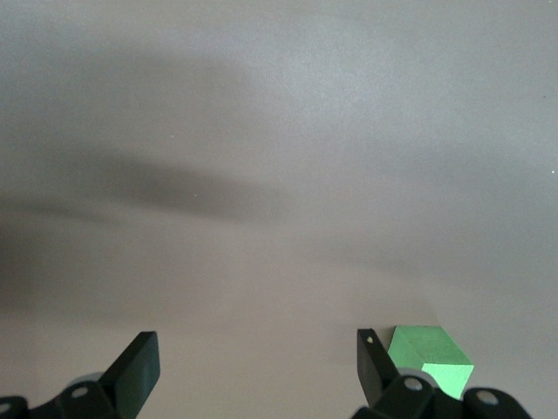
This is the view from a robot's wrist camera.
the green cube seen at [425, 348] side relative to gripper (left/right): right
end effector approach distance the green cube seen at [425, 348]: 186 mm
